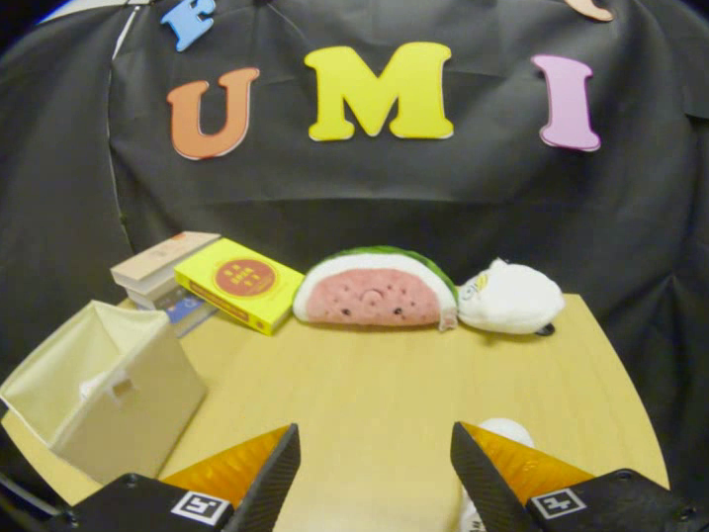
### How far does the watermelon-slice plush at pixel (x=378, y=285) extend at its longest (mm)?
261 mm

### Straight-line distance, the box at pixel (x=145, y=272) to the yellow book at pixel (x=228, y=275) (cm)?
19.8 cm

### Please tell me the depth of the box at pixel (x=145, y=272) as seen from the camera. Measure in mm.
538 mm

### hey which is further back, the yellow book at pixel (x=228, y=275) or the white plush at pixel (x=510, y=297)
the yellow book

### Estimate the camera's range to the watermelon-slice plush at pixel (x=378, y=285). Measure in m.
0.517 m

